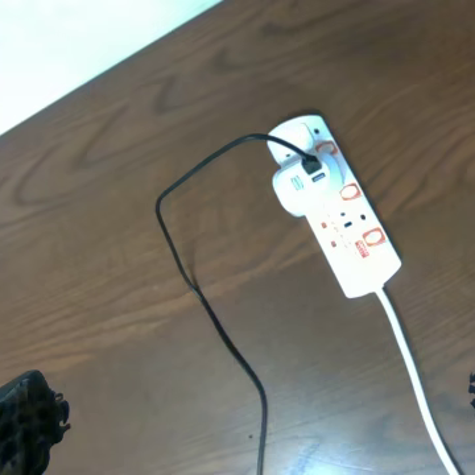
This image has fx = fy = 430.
required lateral move for the white adapter at (322, 195): right
the white adapter at (322, 195) observed depth (metres): 0.431
